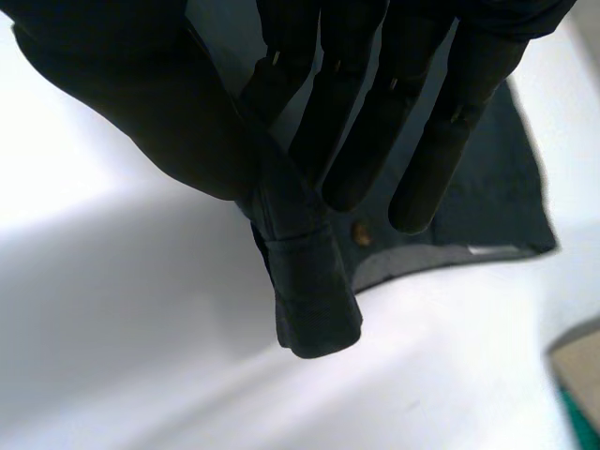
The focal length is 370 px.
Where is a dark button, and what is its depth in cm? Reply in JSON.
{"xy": [359, 230], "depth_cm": 27.8}
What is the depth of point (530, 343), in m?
0.334
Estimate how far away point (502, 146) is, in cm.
39.8
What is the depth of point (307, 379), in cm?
22.9
